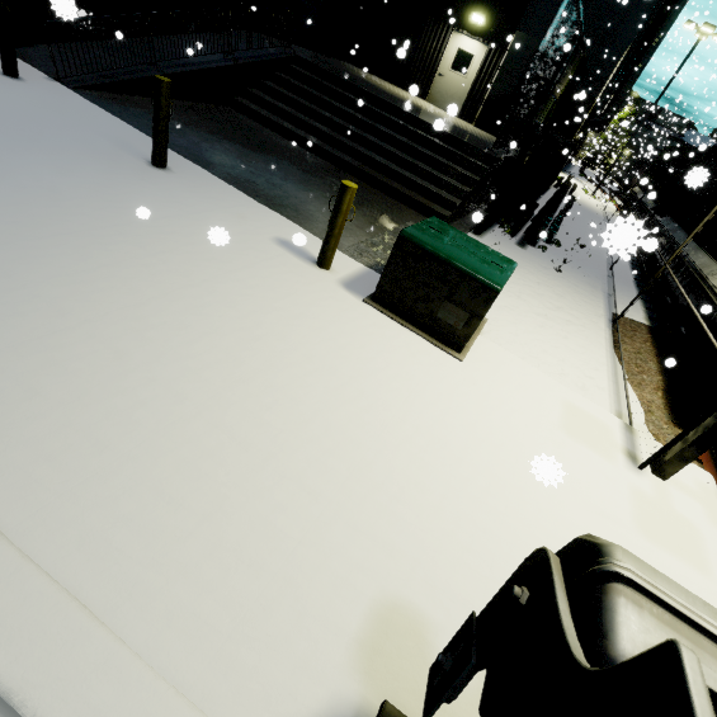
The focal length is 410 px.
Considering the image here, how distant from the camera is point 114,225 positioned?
15.4ft

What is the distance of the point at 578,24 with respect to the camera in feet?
61.0

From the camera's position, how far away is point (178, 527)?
2466 millimetres

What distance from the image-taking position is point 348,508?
116 inches

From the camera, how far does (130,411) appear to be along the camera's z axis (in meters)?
2.96

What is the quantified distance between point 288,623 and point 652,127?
76804 mm

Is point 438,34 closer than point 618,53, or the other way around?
point 438,34

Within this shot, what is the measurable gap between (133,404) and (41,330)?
101 centimetres

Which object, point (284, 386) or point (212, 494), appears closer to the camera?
point (212, 494)

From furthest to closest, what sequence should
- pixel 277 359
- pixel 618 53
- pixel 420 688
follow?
pixel 618 53 > pixel 277 359 > pixel 420 688

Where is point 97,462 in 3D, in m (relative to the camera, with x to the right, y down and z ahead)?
(-1.63, 0.66, 2.62)

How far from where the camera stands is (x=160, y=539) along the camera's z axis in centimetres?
239

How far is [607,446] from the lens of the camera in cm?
470

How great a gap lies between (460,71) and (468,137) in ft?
20.1

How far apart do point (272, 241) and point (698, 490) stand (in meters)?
6.23

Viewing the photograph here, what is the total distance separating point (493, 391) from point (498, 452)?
98 centimetres

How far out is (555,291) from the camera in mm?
9054

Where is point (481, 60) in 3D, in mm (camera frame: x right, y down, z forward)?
(4662, -11203, 15202)

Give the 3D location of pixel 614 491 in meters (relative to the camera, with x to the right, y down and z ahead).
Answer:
(2.68, 1.39, 4.10)

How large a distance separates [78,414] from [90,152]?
4.78 metres

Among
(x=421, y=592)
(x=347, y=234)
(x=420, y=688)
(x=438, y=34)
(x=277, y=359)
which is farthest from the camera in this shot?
(x=438, y=34)

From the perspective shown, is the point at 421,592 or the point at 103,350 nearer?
the point at 421,592

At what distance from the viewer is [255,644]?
2144 mm
